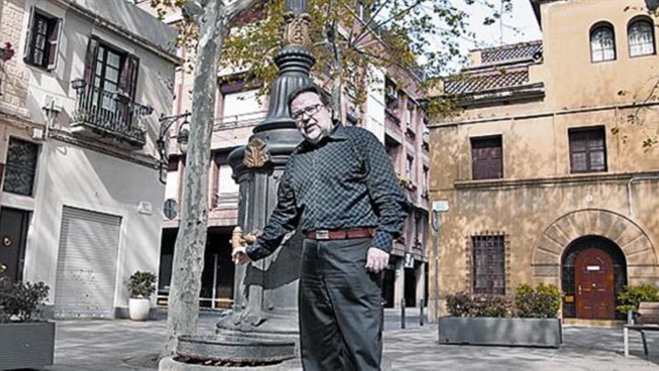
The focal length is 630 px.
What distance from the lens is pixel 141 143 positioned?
1677cm

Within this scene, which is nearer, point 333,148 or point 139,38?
point 333,148

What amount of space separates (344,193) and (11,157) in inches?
505

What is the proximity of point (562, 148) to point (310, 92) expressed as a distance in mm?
15469

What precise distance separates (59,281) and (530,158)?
12.7 metres

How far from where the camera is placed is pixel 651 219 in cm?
1608

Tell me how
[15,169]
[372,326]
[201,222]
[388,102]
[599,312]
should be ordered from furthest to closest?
[388,102], [599,312], [15,169], [201,222], [372,326]

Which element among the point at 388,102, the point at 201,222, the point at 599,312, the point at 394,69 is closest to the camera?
the point at 201,222

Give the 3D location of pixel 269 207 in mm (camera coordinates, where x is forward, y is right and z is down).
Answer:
(5512, -530, 194)

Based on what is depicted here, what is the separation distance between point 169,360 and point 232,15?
5037 mm

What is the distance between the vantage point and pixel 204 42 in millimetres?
7828

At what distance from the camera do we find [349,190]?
3180 mm

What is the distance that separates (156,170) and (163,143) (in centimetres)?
81

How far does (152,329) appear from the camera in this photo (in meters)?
13.0

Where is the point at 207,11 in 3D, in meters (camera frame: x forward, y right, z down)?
(7.93, -1.55, -2.21)

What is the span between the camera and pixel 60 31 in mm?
14852

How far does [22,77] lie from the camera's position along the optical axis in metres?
14.1

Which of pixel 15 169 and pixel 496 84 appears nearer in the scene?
pixel 15 169

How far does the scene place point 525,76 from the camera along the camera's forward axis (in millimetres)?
18359

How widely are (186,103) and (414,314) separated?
532 inches

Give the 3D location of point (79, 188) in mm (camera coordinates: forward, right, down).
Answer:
(15328, -6133, 81)

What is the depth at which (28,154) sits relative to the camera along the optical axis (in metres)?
14.2

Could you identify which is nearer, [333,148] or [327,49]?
[333,148]
